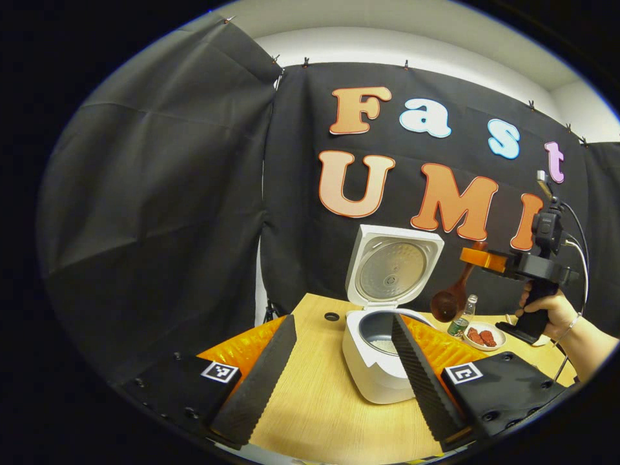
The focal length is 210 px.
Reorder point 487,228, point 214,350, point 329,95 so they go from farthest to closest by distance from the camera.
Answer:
point 329,95 > point 487,228 > point 214,350

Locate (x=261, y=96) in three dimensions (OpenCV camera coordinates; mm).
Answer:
(-273, -750, 792)

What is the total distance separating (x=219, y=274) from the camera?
2.468 ft

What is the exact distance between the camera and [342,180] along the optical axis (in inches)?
33.59

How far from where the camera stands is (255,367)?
0.077 m

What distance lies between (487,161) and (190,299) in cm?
131.7

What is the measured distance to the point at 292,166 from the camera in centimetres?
93.7

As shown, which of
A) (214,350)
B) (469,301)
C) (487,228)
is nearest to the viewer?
(214,350)

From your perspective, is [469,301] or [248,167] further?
[248,167]

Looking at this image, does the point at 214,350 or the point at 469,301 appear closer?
the point at 214,350

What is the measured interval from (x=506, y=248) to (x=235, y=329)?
4.368 ft

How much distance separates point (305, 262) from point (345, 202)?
1.338 feet

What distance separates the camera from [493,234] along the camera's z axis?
0.610 metres

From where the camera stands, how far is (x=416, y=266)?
497 millimetres

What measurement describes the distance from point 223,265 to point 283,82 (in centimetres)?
111.1

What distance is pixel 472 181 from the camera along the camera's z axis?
62.6 centimetres

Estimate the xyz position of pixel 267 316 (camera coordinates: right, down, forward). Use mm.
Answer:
(-273, 569, 1133)

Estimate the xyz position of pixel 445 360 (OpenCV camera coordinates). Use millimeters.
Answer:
(62, 73, 66)

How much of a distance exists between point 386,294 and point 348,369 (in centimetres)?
27.6

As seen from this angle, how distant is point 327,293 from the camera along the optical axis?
1013mm

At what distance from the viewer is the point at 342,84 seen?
77.7 cm

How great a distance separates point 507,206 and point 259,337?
0.990 m
